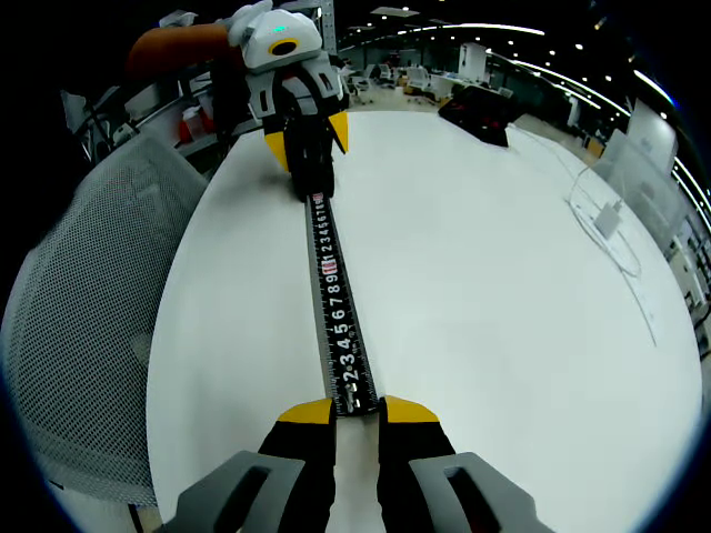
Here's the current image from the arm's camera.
(1) How wide is the tape measure, so I know how far to open the claw? (in inches)
Solution: Approximately 1.1in
(2) Say the depth of the tape measure. (in inches)
Solution: Approximately 4.7in
